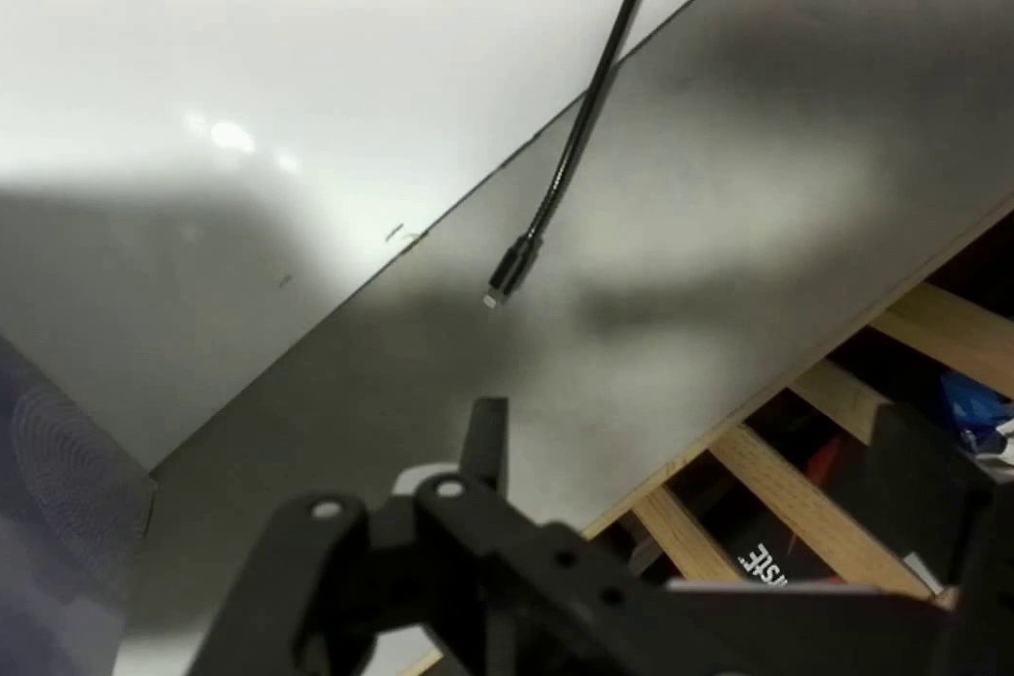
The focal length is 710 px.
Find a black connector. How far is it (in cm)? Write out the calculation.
Location: (520, 256)
Edge pixels: (490, 307), (532, 237)
Span in the image = √((532 − 490)² + (307 − 237)²) = 82 px
Physical span ≈ 2.7 cm
Depth = focal length × physical span / span in the image = 710 × 2.7 / 82 = 23.4 cm
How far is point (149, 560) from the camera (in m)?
0.229
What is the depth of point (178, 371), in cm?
20.7
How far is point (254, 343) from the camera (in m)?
0.212
